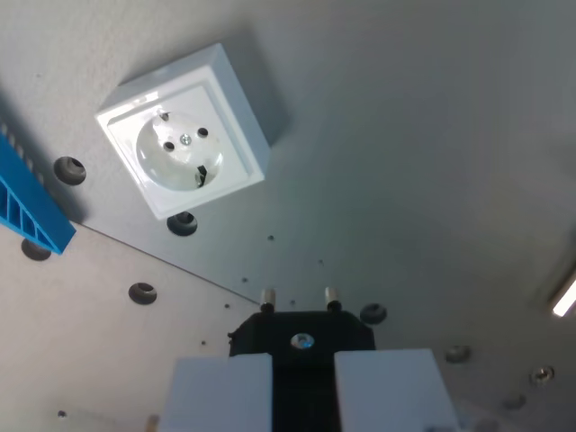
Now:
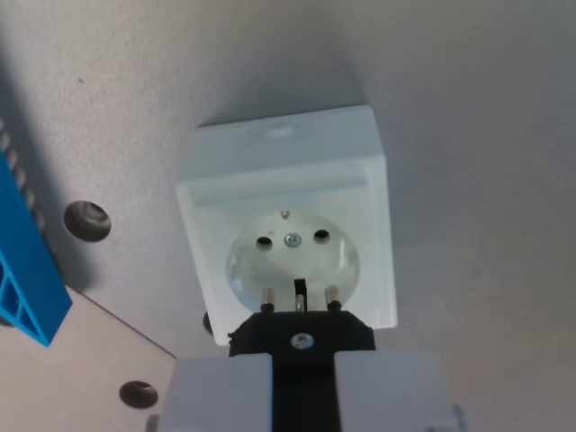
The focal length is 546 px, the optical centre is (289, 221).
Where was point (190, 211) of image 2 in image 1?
[108, 130]
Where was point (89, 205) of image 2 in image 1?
[70, 160]
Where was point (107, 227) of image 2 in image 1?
[84, 173]
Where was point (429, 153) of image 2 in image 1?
[272, 65]
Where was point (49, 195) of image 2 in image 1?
[41, 158]
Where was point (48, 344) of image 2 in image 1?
[60, 253]
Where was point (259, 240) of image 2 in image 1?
[165, 145]
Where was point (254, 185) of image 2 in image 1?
[139, 103]
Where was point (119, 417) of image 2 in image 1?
[134, 314]
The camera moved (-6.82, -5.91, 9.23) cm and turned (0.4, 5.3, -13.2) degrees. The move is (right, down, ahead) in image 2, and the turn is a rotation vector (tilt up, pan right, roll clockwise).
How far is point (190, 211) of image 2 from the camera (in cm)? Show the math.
Same point in image 1: (108, 130)
Lens distortion: small
Corrected for the turn = (108, 130) rotated by (-0.4, -5.3, 13.2) degrees = (77, 85)
Parallax in y = 85 - 211 = -126 px
Pixels from centre = 85 - 221 = -136 px
Depth = (focal length * move down - pixels from centre * move ahead) / parallax = (546 * (-5.91) - (-136) * 9.23) / (-126) = (-3226.86 - (-1255.28)) / (-126) = -1971.58 / (-126) = 15.6 cm
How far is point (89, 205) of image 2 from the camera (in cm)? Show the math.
Same point in image 1: (70, 160)
Lens distortion: small
Corrected for the turn = (70, 160) rotated by (-0.4, -5.3, 13.2) degrees = (30, 105)
Parallax in y = 105 - 205 = -100 px
Pixels from centre = 105 - 221 = -116 px
Depth = (focal length * move down - pixels from centre * move ahead) / parallax = (546 * (-5.91) - (-116) * 9.23) / (-100) = (-3226.86 - (-1070.68)) / (-100) = -2156.18 / (-100) = 21.6 cm
